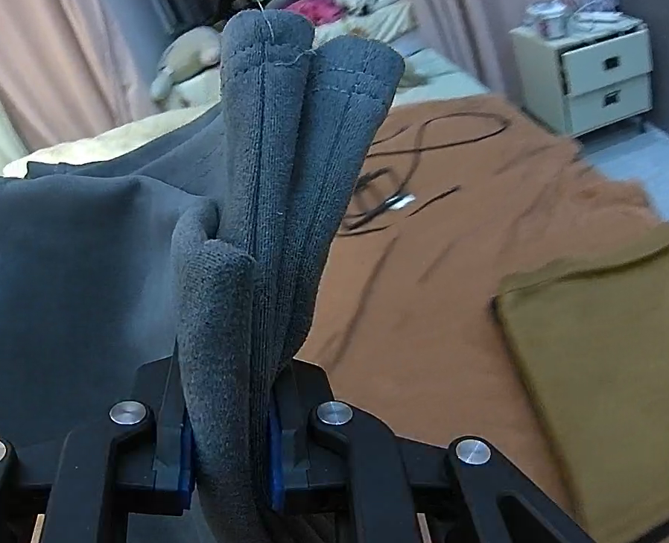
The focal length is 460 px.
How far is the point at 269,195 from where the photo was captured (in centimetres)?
9.1

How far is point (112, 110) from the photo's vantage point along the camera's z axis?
172.2 cm

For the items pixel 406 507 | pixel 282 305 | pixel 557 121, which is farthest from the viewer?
pixel 557 121

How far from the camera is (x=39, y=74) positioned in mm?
1634

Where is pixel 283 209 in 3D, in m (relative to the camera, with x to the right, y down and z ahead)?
(-0.010, -0.012, 0.093)

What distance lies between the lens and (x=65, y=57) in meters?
1.590

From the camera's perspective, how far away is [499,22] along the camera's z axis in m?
1.578

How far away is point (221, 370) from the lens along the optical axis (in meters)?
0.085

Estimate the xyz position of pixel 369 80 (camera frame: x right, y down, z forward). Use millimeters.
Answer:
(9, -40, 96)

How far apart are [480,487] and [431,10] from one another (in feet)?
6.017

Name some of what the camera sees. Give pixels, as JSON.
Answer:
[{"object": "bed cover", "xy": [458, 241]}, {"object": "folded mustard-brown garment", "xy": [644, 375]}]

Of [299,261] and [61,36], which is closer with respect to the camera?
[299,261]

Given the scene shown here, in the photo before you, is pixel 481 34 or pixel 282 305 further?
pixel 481 34

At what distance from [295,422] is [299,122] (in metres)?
0.060

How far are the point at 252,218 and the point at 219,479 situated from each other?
53mm

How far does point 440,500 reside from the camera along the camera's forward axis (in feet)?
0.255

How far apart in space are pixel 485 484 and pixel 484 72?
1885 mm

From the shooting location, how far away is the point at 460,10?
1.568 m
